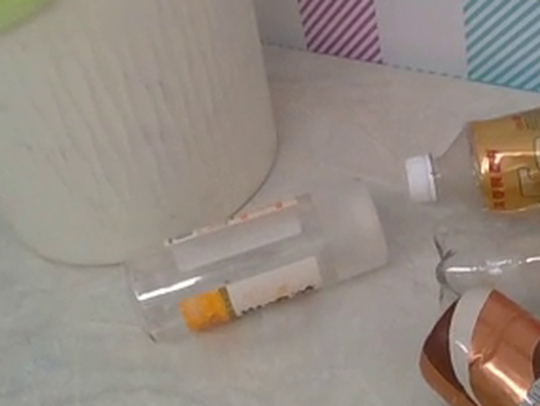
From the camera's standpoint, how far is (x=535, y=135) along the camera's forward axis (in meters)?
0.442

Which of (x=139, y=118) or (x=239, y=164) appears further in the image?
(x=239, y=164)

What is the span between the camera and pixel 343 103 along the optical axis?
2.075 feet

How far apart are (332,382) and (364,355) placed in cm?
2.4

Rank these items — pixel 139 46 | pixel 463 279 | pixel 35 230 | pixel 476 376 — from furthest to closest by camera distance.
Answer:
pixel 35 230, pixel 139 46, pixel 463 279, pixel 476 376

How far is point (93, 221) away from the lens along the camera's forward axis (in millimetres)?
509

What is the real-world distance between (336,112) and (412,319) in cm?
23.4

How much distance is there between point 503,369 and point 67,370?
26.9cm

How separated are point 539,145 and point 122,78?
25.2 cm

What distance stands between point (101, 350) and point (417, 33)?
0.368 m

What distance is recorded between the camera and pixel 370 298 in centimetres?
46.3

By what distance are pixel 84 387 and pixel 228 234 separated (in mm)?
124

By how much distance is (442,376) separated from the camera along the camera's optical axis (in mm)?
358

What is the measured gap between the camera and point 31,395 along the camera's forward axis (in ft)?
1.541

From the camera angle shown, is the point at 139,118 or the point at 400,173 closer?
the point at 139,118

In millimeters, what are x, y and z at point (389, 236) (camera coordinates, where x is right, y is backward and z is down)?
(80, -499, 22)

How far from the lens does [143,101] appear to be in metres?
0.454

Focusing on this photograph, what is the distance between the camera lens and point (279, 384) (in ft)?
1.417

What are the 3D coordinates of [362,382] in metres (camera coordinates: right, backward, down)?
(0.052, -0.419, 0.098)

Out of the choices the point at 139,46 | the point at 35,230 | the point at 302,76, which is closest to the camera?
the point at 139,46

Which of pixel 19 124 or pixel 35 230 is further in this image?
pixel 35 230

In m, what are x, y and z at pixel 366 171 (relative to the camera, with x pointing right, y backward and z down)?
(0.073, -0.555, -0.024)

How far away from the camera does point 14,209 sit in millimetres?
529
